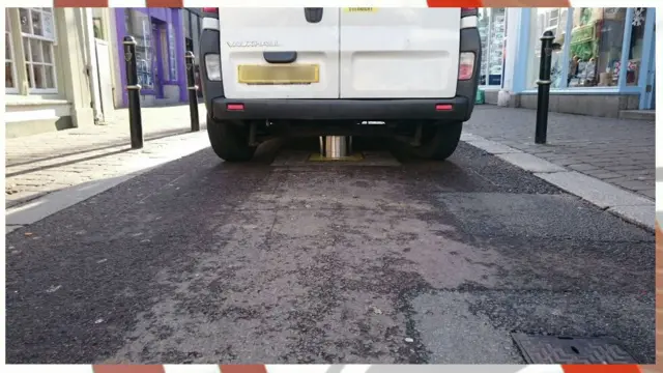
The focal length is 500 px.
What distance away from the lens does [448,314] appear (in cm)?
179

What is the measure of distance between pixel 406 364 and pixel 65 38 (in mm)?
9078

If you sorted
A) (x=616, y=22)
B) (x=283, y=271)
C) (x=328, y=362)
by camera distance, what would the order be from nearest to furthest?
(x=328, y=362), (x=283, y=271), (x=616, y=22)

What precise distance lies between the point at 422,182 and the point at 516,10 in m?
12.5

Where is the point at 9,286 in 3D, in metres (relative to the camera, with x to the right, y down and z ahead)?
(-1.35, 0.42, 2.09)

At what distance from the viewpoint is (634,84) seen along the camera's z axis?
31.1 ft

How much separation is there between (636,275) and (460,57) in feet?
7.51

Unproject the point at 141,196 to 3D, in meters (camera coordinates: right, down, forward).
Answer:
(-1.41, 0.07, 3.70)

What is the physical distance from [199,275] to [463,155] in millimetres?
3918

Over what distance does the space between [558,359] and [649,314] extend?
547mm

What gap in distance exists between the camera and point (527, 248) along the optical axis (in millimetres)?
2506

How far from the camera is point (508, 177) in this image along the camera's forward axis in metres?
4.27

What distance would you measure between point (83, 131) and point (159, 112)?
17.6ft

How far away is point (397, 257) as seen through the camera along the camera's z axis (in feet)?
7.77

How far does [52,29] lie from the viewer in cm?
845

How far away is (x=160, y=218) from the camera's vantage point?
10.1ft

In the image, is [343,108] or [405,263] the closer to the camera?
[405,263]

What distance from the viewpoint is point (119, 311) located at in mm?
1839

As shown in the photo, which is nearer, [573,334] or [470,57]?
[573,334]

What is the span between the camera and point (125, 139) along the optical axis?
7180mm

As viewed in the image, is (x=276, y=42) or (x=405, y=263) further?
(x=276, y=42)

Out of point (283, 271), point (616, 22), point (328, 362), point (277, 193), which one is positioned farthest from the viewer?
point (616, 22)

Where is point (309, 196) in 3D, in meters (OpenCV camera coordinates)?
(-0.16, 0.07, 3.59)
